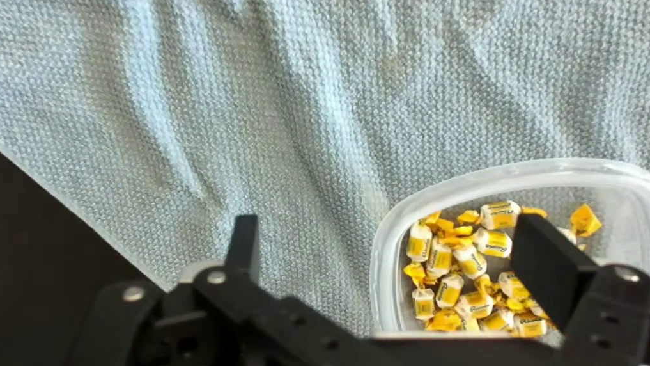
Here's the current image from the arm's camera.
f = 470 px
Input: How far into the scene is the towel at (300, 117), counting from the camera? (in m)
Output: 0.303 meters
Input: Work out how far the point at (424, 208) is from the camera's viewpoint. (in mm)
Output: 269 millimeters
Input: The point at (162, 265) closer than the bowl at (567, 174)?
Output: no
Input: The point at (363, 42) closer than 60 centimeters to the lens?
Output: yes
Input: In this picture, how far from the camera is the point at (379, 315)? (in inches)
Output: 11.8 inches
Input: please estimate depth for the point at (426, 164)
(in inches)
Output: 12.5 inches
